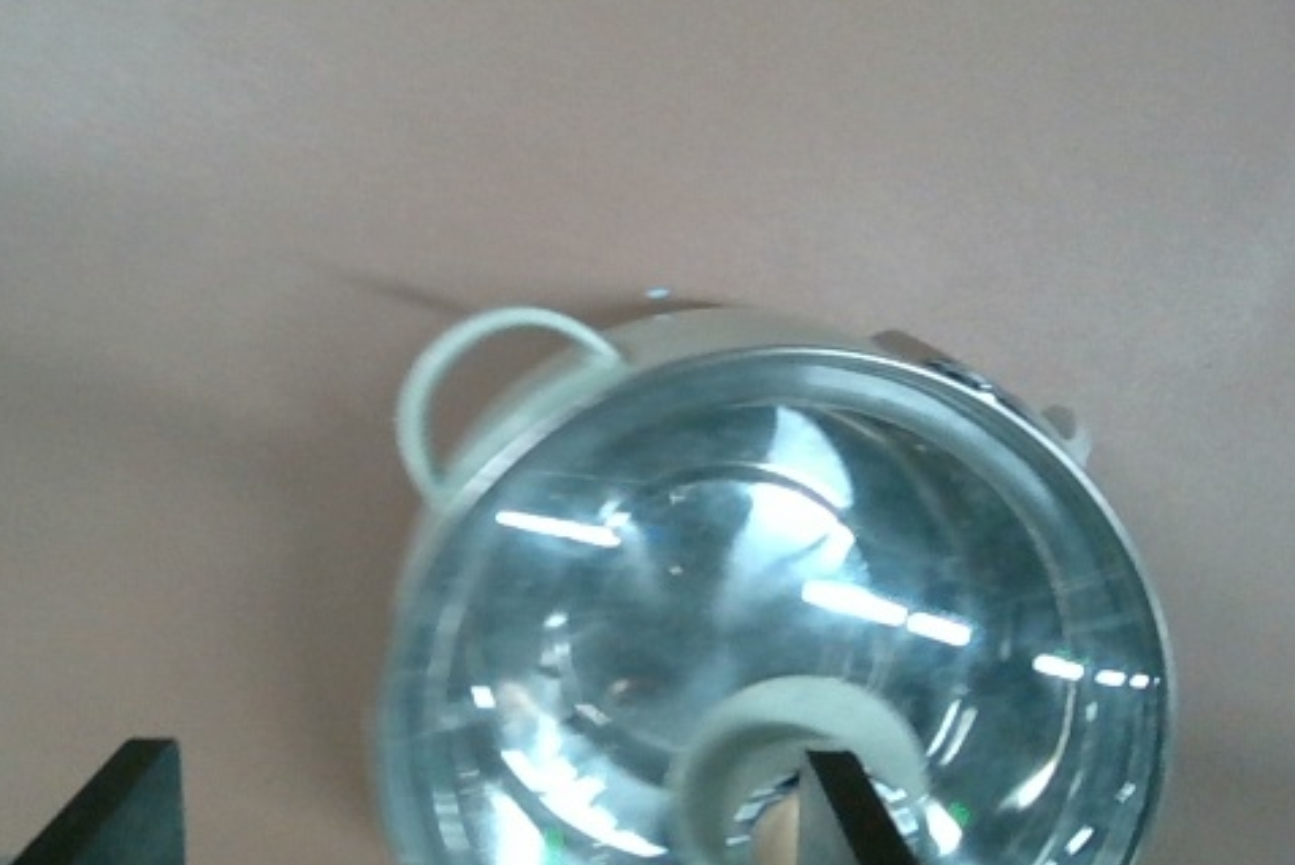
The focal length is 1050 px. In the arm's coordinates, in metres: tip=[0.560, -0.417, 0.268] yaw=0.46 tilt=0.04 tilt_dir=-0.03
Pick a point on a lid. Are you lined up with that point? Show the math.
Lid: at (768, 562)
Where the gripper would land: (509, 555)
Error right in the image ~ 0.099 m
Error up in the image ~ -0.026 m
Image right, in the arm's axes = (cos(yaw), sin(yaw)) = (cos(0.46), sin(0.46)) = (0.896, 0.444)
Image up, in the arm's axes = (-sin(yaw), cos(yaw)) = (-0.444, 0.896)
Move = error right * image right + error up * image up = 0.099 * (0.896, 0.444) + (-0.026) * (-0.444, 0.896) = (0.100, 0.021) m
Target = tip + move = (0.560, -0.417) + (0.100, 0.021) = (0.660, -0.396) m
Length of the move = sqrt(0.100**2 + 0.021**2) = 0.102 m
Lined up (within 0.02 m)? 0.102 >= 0.02, so no
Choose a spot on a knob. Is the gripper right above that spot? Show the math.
Knob: at (765, 844)
Where the gripper would land: (509, 555)
Error right in the image ~ 0.061 m
Error up in the image ~ -0.052 m
Image right, in the arm's axes = (cos(yaw), sin(yaw)) = (cos(0.46), sin(0.46)) = (0.896, 0.444)
Image up, in the arm's axes = (-sin(yaw), cos(yaw)) = (-0.444, 0.896)
Move = error right * image right + error up * image up = 0.061 * (0.896, 0.444) + (-0.052) * (-0.444, 0.896) = (0.078, -0.020) m
Target = tip + move = (0.560, -0.417) + (0.078, -0.020) = (0.638, -0.437) m
Length of the move = sqrt(0.078**2 + (-0.020)**2) = 0.081 m
Lined up (within 0.02 m)? 0.081 >= 0.02, so no
